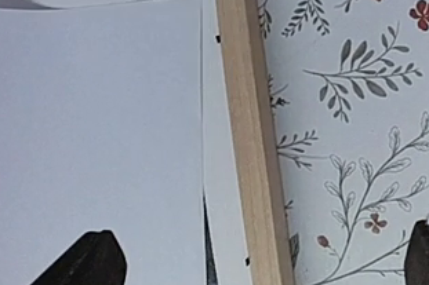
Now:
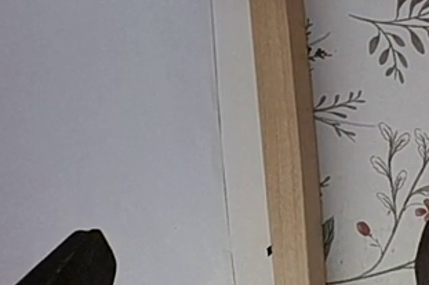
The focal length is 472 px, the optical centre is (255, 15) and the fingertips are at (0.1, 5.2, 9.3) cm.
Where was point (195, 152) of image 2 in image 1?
[180, 185]
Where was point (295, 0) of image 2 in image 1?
[259, 60]
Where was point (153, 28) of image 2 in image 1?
[142, 85]
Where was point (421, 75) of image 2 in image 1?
[362, 115]
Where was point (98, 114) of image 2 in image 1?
[96, 158]
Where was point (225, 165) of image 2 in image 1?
[206, 194]
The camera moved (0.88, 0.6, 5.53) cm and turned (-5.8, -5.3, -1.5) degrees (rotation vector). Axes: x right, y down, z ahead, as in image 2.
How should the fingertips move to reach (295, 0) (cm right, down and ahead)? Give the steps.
Same point in image 1: (259, 60)
Lens distortion: small
With the camera's turn undone = (259, 60) rotated by (5.8, 5.3, 1.5) degrees = (302, 13)
Disparity in y = 13 - 0 = 13 px
Pixels from centre = 13 - 15 = -2 px
Depth = (focal length × move down - pixels from centre × move ahead) / disparity = (472 × 0.6 - (-2) × 5.53) / 13 = (283.2 - (-11.06)) / 13 = 294.26 / 13 = 22.6 cm
Right of the camera = (x - centre x) × depth / focal length = (295 - 255) × 22.6 / 472 = 1.9 cm
Down from the camera = (y - centre y) × depth / focal length = (0 - 15) × 22.6 / 472 = -0.7 cm
Offset = (right, down, depth) - fingertips = (1.9, -0.7, 22.6) - (0.1, 5.2, 9.3) = (1.8, -5.9, 13.3) cm
Between the fingers? no
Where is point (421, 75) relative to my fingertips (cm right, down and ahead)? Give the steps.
Same point in image 1: (362, 115)
Lens distortion: too large to triangulate
Depth ≈ 20.4 cm
Right of the camera ≈ 7.6 cm
Down from the camera ≈ 2.7 cm
Offset = (right, down, depth) - fingertips = (7.6, 2.7, 20.4) - (0.1, 5.2, 9.3) = (7.5, -2.5, 11.1) cm
Between the fingers? no
